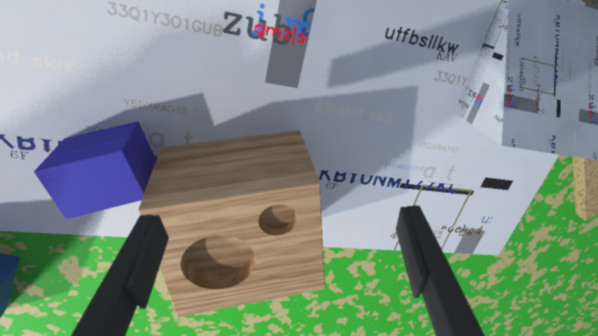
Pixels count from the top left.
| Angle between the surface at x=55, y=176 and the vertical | 90° |
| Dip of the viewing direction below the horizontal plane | 58° |
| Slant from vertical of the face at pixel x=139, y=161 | 0° |
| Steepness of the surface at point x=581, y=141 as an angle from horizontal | 32° |
